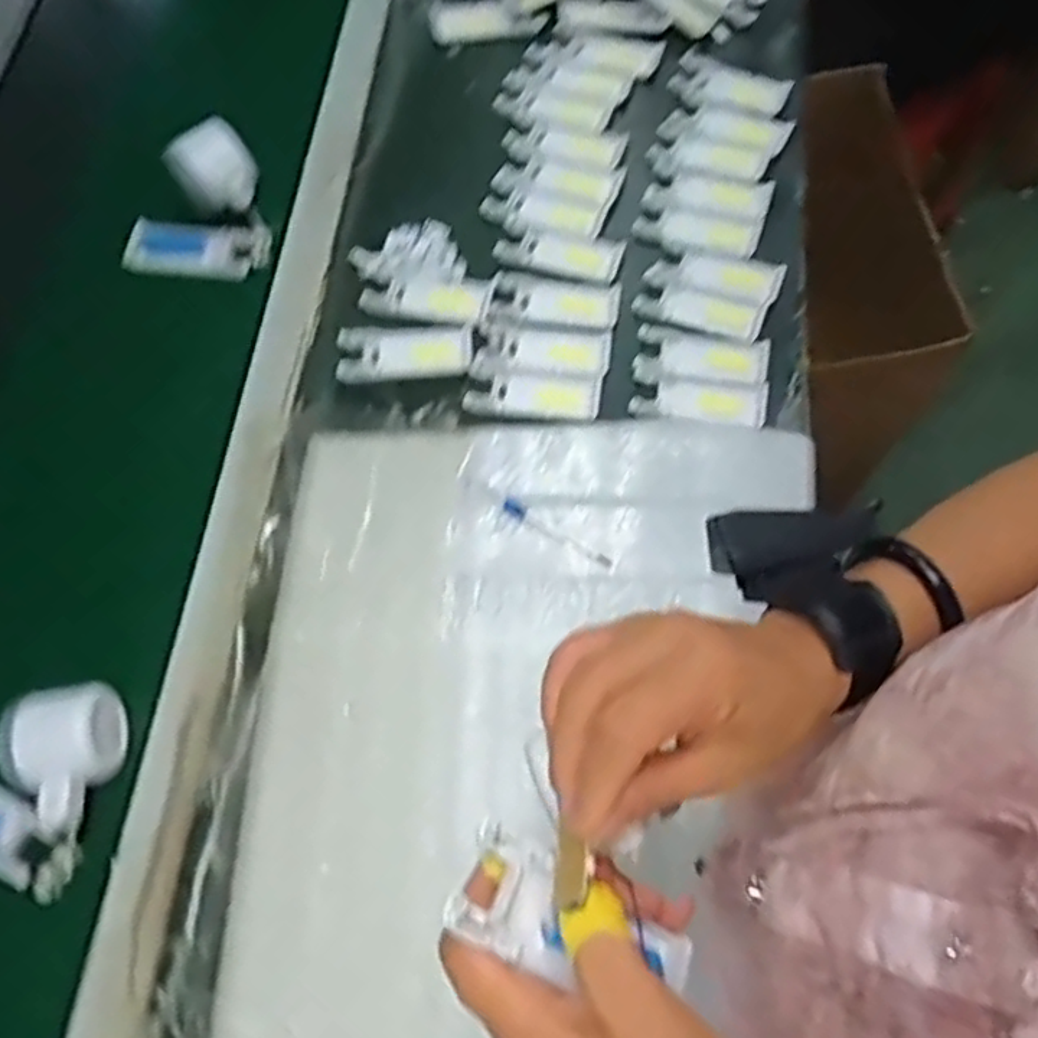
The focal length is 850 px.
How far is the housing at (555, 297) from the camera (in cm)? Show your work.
Edge pixels: (492, 294), (619, 310)
Actual size ≈ 10.7 cm
Size in the image = √((619 − 492)² + (310 − 294)²) = 128 px
Depth = focal length × actual size / size in the image = 850 × 10.7 / 128 = 71.1 cm
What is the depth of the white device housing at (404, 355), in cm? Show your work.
Edge pixels: (340, 355), (473, 355)
Actual size ≈ 10.9 cm
Size in the image = 473 − 340 = 133 px
Depth = focal length × actual size / size in the image = 850 × 10.9 / 133 = 69.7 cm
